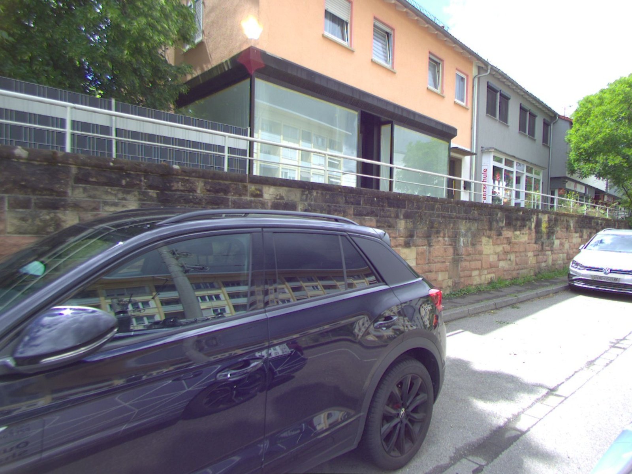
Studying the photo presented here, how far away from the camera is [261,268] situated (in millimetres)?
3490

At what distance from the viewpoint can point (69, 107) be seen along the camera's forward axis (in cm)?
361

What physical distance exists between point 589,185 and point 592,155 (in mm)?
11762

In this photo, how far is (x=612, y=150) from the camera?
16272 mm

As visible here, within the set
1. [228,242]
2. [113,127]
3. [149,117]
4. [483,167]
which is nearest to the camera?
[228,242]

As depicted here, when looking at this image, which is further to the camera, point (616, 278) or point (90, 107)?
point (616, 278)

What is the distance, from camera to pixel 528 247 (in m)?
10.0

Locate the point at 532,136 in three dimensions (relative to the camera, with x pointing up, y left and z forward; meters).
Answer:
(5.08, -11.42, 20.39)

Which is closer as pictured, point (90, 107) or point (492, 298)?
point (90, 107)

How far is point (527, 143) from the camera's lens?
19934mm

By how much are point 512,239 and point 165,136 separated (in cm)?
795

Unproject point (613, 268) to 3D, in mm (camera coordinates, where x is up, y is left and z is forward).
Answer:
(-661, -6635, 8625)

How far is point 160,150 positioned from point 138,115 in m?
2.96

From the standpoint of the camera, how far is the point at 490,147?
16534 mm

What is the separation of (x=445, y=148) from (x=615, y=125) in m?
8.81

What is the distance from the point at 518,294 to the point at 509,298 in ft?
1.53

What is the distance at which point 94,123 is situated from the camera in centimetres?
612

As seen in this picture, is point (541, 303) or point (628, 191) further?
point (628, 191)

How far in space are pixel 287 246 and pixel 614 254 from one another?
9.92 meters

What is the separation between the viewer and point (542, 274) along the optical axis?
34.9 ft

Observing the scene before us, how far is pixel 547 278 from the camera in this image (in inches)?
411

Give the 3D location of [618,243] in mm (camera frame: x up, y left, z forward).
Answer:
(-175, -8346, 10672)

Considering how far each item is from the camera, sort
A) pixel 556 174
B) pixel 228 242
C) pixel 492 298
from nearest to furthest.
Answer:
pixel 228 242 → pixel 492 298 → pixel 556 174
